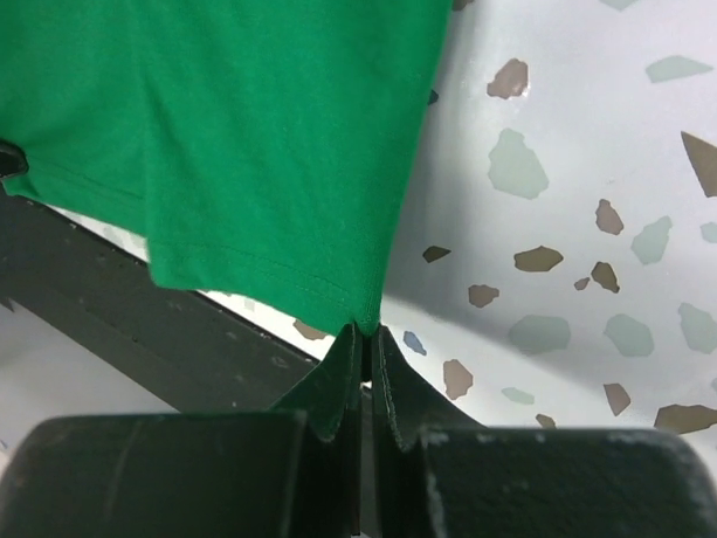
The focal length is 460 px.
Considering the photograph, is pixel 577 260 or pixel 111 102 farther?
pixel 111 102

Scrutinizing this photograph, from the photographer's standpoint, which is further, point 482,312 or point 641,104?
point 482,312

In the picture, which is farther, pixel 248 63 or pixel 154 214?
pixel 154 214

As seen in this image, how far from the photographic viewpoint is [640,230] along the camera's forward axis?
0.383 feet

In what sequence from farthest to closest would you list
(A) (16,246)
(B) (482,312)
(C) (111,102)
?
(A) (16,246) > (C) (111,102) > (B) (482,312)

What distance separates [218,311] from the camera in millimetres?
230

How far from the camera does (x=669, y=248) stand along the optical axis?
115mm

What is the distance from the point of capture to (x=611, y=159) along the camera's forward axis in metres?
0.112

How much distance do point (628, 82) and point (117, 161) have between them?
0.188 metres

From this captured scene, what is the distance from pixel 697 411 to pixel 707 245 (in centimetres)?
5.6

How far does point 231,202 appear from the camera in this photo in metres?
0.172

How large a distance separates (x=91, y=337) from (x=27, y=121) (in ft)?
0.523

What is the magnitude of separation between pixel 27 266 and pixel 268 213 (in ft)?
0.772

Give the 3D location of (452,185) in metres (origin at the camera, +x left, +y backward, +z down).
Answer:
(-0.028, -0.137, -0.025)

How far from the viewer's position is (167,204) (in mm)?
181

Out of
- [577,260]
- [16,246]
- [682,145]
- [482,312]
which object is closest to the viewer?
[682,145]

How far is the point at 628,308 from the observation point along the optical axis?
128 millimetres

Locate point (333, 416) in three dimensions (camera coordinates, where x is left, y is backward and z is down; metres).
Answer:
(0.004, -0.074, 0.024)

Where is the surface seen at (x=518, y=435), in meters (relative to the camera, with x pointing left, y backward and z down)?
(-0.011, -0.032, 0.012)

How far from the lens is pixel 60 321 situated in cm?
32.6

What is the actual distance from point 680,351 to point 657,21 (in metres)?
0.087

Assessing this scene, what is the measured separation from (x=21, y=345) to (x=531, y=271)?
436 mm

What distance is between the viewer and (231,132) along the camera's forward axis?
6.23 inches
